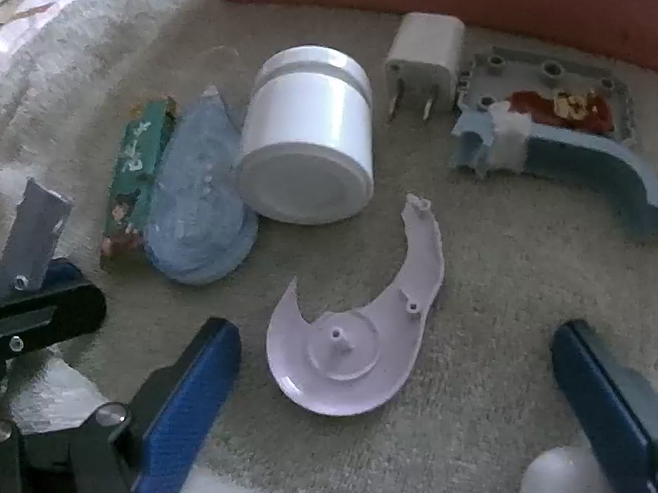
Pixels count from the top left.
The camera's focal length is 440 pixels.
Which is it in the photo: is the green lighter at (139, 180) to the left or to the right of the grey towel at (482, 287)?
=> Left
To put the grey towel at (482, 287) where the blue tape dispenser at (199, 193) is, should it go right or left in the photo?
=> Left
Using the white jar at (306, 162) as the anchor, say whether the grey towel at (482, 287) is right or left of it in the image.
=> Right
